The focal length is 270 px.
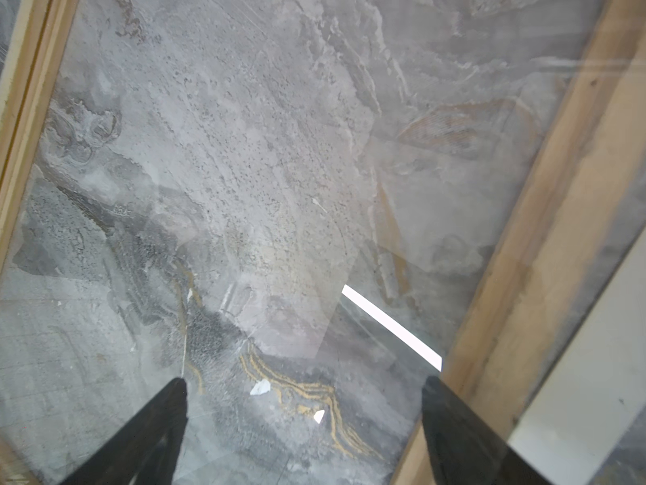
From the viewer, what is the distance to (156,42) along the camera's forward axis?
0.16 metres

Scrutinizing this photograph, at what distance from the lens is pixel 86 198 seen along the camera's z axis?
0.17 metres

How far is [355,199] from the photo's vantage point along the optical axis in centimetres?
13.0

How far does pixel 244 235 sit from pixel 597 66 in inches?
6.33

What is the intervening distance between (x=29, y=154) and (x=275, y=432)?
0.25 m

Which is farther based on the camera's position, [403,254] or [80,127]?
[80,127]

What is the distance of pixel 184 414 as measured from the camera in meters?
0.09

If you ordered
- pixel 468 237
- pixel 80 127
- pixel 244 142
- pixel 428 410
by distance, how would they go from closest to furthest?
pixel 428 410 < pixel 468 237 < pixel 244 142 < pixel 80 127

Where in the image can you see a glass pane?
(228,168)

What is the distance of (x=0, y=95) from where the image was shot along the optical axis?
0.562ft

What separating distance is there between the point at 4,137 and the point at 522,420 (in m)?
0.34

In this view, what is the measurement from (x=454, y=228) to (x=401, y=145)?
4.2cm

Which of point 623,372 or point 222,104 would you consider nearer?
point 623,372

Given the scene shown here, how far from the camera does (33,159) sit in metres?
0.19

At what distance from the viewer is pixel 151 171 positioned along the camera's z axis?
0.16 meters

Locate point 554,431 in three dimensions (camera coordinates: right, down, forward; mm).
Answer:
(87, 67, 111)

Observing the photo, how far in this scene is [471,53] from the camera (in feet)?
0.39

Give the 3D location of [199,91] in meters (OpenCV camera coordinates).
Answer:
(-0.072, -0.082, 0.151)
